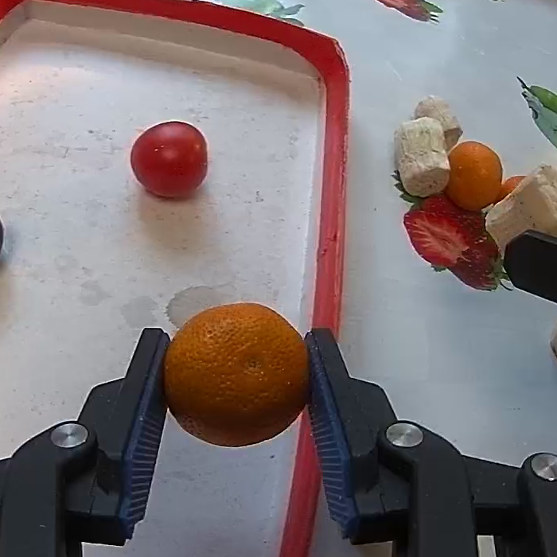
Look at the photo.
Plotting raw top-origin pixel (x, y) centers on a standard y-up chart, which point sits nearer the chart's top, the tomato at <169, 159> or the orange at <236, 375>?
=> the orange
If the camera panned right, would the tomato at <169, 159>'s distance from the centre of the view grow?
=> yes
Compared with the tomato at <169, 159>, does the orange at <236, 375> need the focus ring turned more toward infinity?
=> no
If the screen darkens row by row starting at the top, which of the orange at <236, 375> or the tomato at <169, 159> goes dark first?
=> the tomato
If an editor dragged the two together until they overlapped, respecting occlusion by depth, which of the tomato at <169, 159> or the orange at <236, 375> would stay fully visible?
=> the orange
